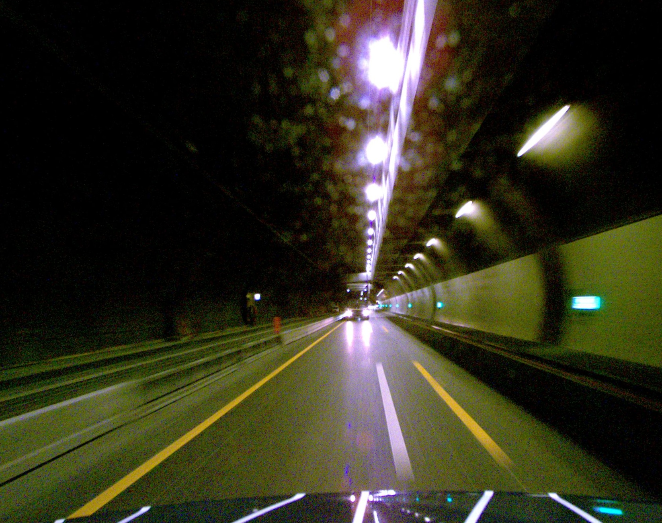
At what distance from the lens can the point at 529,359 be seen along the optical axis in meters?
9.36

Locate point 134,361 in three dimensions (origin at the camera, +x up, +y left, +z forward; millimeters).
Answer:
(-3451, 6585, 12808)

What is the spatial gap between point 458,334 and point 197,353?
12.2 metres

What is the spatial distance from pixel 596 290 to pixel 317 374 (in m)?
7.43

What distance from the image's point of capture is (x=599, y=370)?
7.45m

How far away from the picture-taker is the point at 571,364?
8289 millimetres

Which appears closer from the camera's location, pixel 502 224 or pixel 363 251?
pixel 502 224

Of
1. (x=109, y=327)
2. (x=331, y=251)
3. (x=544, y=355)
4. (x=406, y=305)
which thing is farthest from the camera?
(x=406, y=305)

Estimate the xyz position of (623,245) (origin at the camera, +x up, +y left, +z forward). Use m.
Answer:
(0.37, -6.51, 7.62)

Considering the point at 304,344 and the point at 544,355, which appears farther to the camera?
the point at 304,344

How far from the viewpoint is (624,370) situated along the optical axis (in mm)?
7213

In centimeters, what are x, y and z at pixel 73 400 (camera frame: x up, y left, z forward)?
(-276, 501, 743)

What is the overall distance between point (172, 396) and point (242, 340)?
40.2ft

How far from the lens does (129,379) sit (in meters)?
9.49

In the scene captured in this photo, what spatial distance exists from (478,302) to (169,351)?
14.9m

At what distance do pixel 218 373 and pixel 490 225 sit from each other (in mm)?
10760

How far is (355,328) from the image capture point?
1004 inches

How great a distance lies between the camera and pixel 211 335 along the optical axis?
2397 centimetres

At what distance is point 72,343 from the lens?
14.2 meters

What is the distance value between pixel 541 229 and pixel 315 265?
38.5 meters

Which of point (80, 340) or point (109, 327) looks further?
point (109, 327)

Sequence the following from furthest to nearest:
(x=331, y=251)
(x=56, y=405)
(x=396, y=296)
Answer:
1. (x=396, y=296)
2. (x=331, y=251)
3. (x=56, y=405)

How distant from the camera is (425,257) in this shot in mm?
26489
